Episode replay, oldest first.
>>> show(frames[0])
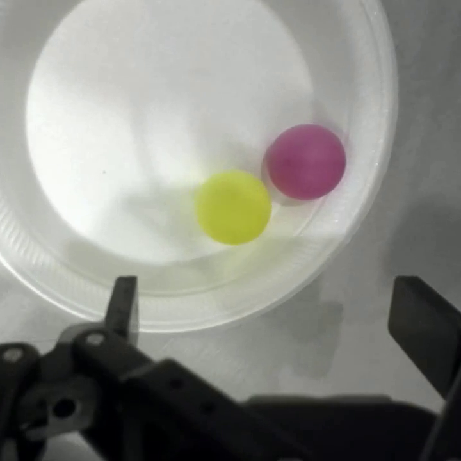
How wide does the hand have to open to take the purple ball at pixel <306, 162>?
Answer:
approximately 4.1 centimeters
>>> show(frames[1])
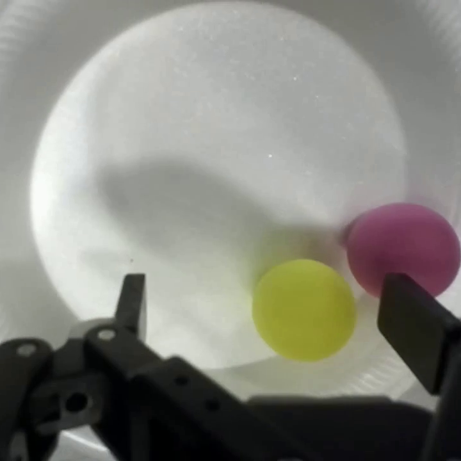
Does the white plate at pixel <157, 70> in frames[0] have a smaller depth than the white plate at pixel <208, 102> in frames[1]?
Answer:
no
